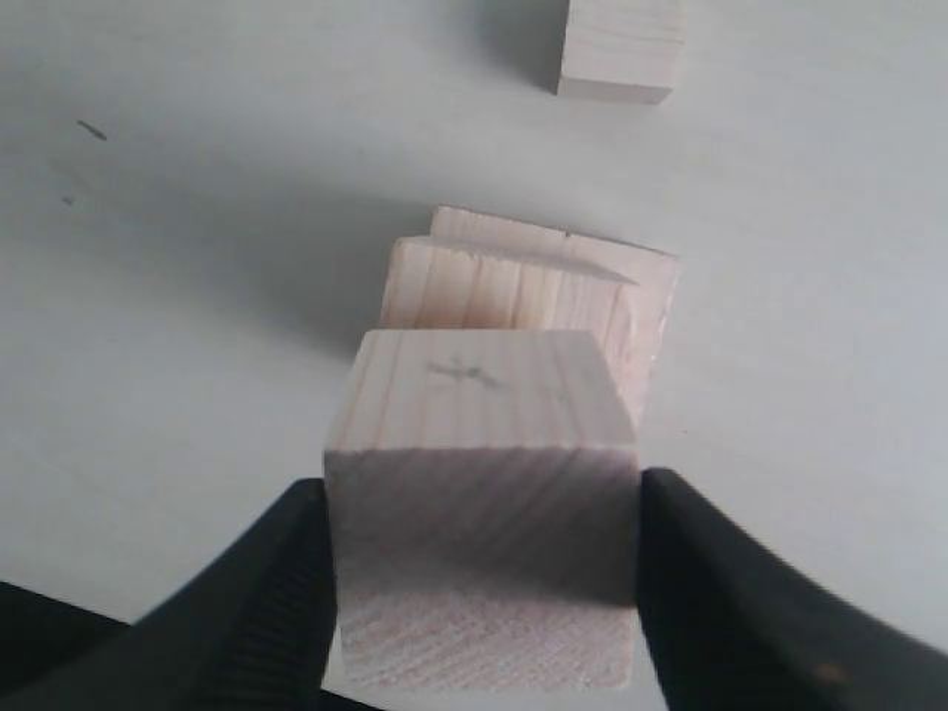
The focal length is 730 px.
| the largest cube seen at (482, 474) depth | 11.2 cm |
